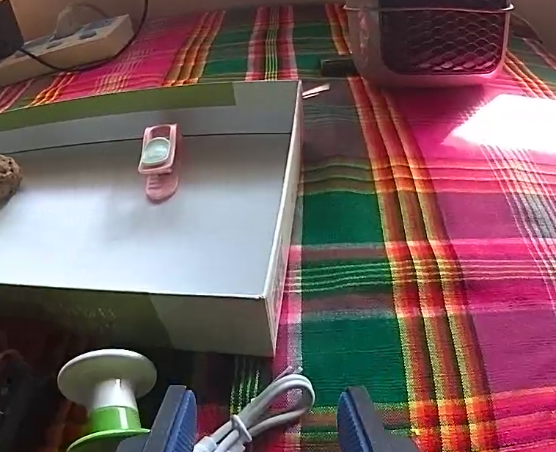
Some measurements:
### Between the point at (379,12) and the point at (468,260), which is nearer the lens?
point at (468,260)

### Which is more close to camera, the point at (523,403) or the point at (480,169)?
point at (523,403)

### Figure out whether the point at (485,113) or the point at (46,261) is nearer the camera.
point at (46,261)

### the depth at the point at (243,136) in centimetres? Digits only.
26.2

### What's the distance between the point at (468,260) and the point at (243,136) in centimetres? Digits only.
14.5

